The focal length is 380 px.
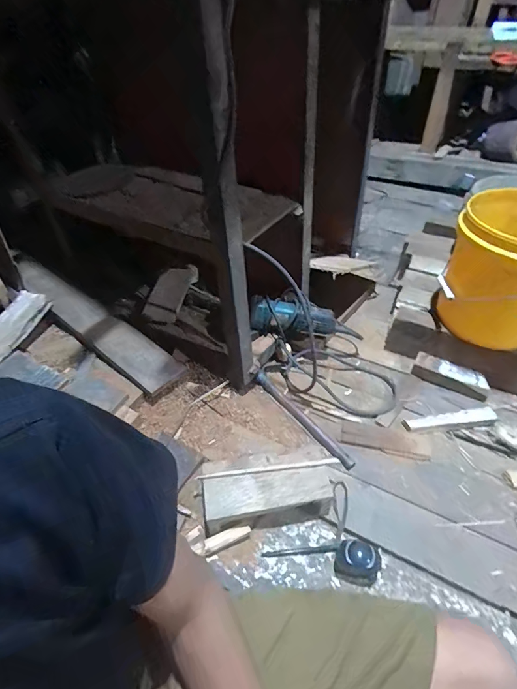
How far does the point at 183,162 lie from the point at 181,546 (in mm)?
884

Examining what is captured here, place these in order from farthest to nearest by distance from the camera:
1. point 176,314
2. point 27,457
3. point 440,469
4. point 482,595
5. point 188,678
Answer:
point 176,314 → point 440,469 → point 482,595 → point 188,678 → point 27,457

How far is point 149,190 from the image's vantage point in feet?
3.12

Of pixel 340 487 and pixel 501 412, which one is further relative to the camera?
pixel 501 412

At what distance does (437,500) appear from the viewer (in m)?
0.72

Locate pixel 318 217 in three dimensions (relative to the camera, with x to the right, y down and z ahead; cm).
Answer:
(20.2, -42.4, 125.7)

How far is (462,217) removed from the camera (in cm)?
77.7

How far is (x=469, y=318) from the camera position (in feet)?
2.74

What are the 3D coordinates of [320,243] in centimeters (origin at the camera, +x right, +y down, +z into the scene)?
(22.0, -35.8, 132.6)

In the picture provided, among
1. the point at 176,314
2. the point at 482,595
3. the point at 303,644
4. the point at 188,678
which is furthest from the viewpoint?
the point at 176,314

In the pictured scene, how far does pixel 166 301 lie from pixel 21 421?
847 mm

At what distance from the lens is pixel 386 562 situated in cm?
64.5

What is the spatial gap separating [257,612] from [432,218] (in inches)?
60.25

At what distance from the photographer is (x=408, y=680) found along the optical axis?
395 millimetres

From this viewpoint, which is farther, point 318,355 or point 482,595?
point 318,355

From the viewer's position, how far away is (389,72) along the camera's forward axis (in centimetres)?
195.4

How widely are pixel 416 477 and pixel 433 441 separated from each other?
0.09 m

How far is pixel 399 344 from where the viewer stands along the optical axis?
96.9cm

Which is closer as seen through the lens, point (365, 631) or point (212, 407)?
point (365, 631)

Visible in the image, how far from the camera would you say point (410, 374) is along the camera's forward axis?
3.050 feet

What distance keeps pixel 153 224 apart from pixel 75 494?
98.7 cm

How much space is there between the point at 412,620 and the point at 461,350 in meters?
0.64

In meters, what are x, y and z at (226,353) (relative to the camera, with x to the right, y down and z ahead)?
(-0.079, 0.022, 0.925)
